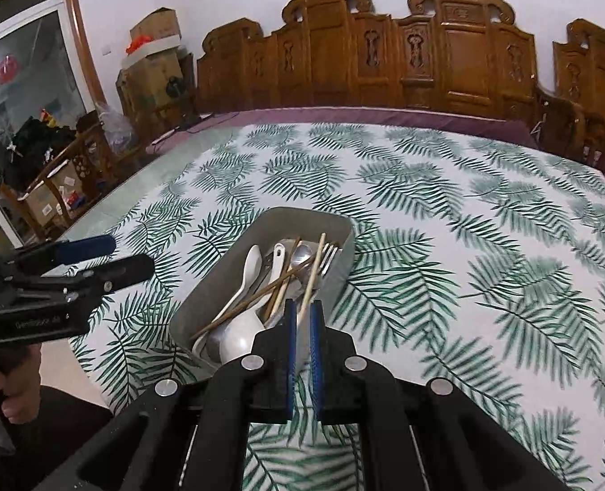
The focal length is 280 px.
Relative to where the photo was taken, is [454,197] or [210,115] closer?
[454,197]

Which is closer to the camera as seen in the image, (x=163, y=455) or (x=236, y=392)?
(x=163, y=455)

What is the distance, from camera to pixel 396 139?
0.586 metres

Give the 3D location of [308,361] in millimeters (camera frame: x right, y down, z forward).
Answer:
(6, 111, 248)

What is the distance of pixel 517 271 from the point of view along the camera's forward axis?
26.2 cm

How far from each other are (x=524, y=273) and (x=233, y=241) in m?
0.408

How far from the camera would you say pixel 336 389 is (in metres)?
0.074

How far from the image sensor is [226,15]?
1.316 m

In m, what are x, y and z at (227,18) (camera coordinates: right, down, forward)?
(-0.500, -1.515, 1.325)

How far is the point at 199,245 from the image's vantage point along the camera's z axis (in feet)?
1.359

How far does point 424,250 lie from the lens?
32.1 centimetres

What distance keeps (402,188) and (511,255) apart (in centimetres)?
21.1

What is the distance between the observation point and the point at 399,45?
99.2 centimetres

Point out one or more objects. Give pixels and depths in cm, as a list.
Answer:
- metal tray (232, 262): 31.0 cm

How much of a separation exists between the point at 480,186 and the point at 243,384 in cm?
48.2

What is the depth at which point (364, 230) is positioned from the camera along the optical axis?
37.1 centimetres

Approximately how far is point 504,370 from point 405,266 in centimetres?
16.8

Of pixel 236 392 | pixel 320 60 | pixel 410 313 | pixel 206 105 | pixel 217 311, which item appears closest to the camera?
pixel 236 392
